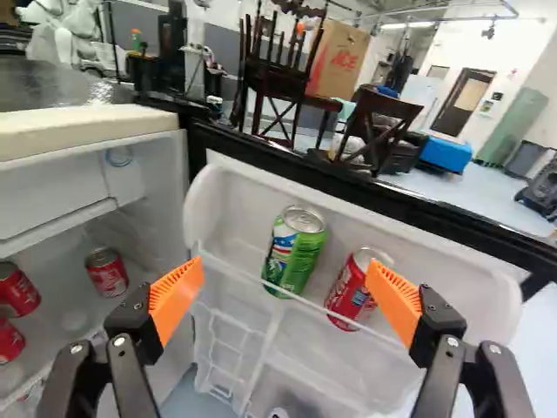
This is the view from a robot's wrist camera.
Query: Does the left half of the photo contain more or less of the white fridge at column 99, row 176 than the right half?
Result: More
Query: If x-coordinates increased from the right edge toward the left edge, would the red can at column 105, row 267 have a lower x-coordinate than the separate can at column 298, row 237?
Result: No
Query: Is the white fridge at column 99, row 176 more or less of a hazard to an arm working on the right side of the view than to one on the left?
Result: Less
